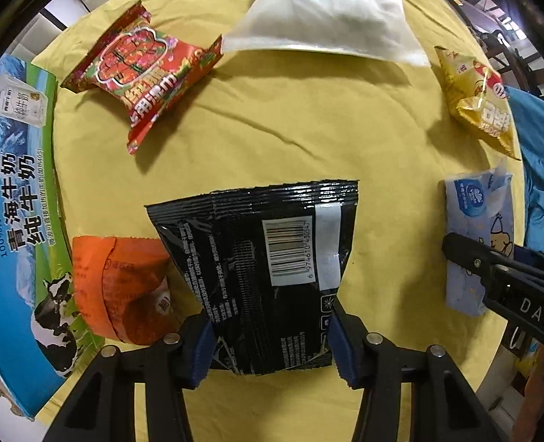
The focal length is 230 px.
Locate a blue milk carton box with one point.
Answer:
[18,222]

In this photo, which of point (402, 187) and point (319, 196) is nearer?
point (319, 196)

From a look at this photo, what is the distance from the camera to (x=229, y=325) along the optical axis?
0.284 feet

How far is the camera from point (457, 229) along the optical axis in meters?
0.101

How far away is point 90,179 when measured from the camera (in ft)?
0.382

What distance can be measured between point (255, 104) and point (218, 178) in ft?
0.153

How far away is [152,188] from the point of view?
0.383ft

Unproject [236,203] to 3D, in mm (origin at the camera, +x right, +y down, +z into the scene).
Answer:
(-11, -6, 72)

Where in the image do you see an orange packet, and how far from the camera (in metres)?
(120, 288), 0.084 metres

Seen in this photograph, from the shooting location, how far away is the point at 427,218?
0.380 ft

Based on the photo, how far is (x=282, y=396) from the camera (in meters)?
0.128

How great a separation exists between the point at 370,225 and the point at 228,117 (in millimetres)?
99

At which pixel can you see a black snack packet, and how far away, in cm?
[263,266], 7.9 cm

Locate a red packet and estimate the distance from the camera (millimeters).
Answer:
[142,68], 96 millimeters

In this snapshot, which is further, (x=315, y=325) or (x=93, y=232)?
(x=93, y=232)

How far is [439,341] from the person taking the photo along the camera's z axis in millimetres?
124

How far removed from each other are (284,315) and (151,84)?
141 mm

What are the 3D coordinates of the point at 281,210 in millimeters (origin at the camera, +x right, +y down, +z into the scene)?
(3, -3, 73)

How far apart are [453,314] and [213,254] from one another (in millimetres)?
182

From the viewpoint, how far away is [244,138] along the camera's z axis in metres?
0.114

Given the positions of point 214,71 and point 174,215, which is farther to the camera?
point 214,71

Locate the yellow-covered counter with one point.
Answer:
(307, 134)
